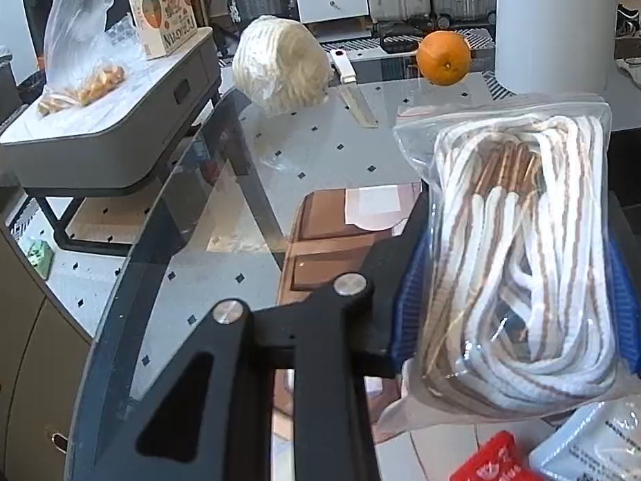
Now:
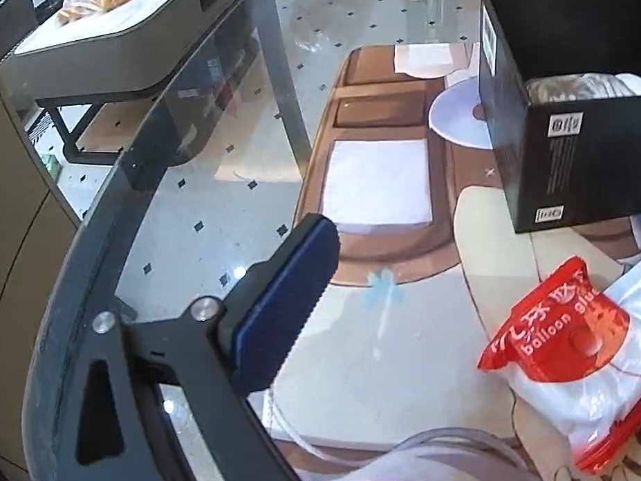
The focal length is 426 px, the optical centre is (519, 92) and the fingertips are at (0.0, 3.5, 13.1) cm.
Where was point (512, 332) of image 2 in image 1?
out of view
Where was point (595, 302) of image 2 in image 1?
[516, 477]
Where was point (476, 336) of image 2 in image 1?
out of view
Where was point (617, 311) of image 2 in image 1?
out of view
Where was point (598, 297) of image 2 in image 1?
[520, 472]
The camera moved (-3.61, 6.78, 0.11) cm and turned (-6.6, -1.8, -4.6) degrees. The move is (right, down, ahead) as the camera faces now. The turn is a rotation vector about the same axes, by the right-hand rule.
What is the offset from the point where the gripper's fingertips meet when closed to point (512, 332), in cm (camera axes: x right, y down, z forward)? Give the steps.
Same point in image 1: out of view, so can't triangulate
Estimated depth ≈ 12.7 cm
Right of the camera ≈ -0.2 cm
Down from the camera ≈ 8.1 cm
Offset = (right, down, depth) - fingertips = (-0.2, 8.1, 12.7) - (0.0, 3.5, 13.1) = (-0.2, 4.6, -0.4) cm
If I closed now, would that point be between the fingertips? no
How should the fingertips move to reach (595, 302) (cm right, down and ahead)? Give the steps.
Same point in image 1: (516, 477)
Lens distortion: too large to triangulate
Estimated depth ≈ 13.9 cm
Right of the camera ≈ 2.7 cm
Down from the camera ≈ 7.6 cm
Offset = (right, down, depth) - fingertips = (2.7, 7.6, 13.9) - (0.0, 3.5, 13.1) = (2.7, 4.1, 0.8) cm
If I closed now, would that point be between the fingertips? no
